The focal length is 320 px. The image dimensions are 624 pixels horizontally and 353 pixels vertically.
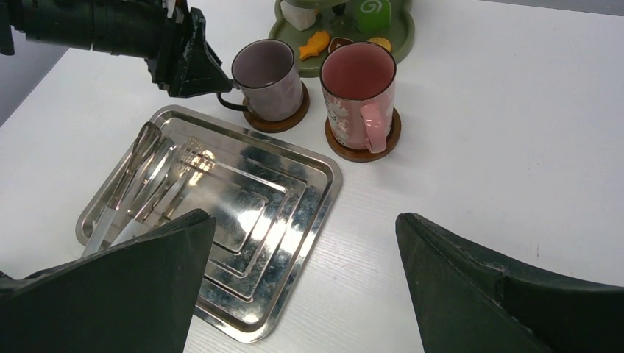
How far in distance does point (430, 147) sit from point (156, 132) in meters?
0.433

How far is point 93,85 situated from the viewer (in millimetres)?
611

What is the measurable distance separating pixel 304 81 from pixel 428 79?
0.195 m

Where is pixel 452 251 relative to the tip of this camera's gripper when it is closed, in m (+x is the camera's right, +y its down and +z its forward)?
(0.045, 0.005, -0.055)

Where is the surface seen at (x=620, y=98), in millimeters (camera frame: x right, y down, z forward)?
(409, -100, 414)

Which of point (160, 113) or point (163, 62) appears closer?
point (163, 62)

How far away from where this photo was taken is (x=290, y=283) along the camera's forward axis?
383 mm

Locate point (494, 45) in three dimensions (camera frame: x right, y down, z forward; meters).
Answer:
(0.285, -0.199, 0.484)

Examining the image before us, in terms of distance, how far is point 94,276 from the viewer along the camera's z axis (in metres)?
0.070

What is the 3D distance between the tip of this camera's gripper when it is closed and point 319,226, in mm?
263

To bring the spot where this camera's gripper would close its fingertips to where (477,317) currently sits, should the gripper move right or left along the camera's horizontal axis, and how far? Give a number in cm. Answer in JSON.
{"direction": "right", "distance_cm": 4.5}

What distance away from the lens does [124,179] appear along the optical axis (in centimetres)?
50.0

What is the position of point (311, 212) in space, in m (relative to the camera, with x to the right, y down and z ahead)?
(0.003, 0.049, 0.424)

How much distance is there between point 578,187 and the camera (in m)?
0.379

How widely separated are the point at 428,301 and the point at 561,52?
0.525 m

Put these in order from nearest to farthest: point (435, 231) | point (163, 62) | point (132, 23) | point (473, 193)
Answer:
point (435, 231)
point (132, 23)
point (163, 62)
point (473, 193)

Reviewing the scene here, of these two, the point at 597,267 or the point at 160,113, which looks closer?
the point at 597,267

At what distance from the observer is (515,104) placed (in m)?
0.438

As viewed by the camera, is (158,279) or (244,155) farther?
(244,155)

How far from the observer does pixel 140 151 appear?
51.9 centimetres

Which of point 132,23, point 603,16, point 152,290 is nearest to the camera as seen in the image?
point 152,290

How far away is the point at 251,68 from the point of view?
1.437 feet

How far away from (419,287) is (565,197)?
0.370m

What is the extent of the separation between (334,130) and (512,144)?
236 millimetres

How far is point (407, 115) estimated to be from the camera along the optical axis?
0.461m

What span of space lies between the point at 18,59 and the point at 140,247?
842mm

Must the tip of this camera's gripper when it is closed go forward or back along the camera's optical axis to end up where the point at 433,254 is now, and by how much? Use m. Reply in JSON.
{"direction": "back", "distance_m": 0.042}
